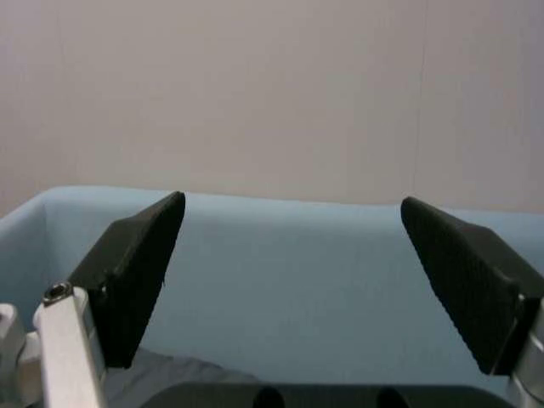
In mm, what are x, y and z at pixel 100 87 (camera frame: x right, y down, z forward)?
(-549, -287, 889)

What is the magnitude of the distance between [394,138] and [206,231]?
21.03 inches

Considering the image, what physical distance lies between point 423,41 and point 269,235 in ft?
1.682

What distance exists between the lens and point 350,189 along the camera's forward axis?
0.742 metres

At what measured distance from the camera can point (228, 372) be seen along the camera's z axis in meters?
0.796

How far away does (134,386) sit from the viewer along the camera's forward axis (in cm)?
73.9

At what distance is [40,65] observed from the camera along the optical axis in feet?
3.064

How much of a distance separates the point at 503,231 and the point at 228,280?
2.177 ft

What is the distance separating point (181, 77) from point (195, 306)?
51.3 cm

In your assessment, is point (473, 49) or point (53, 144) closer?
point (473, 49)

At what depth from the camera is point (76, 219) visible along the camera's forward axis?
90.0 cm

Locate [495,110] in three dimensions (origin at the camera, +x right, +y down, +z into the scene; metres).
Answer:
(0.523, -0.166, 0.631)

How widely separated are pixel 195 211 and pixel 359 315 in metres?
0.483

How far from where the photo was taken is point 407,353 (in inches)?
26.42

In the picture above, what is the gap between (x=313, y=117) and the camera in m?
0.737

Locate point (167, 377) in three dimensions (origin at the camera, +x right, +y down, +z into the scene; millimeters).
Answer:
(-284, 360, 765)

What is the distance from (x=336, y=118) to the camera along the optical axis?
0.723m

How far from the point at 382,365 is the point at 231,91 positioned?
26.70 inches

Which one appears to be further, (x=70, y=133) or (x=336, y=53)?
(x=70, y=133)

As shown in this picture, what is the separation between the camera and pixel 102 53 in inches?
34.01

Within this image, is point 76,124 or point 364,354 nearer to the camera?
point 364,354
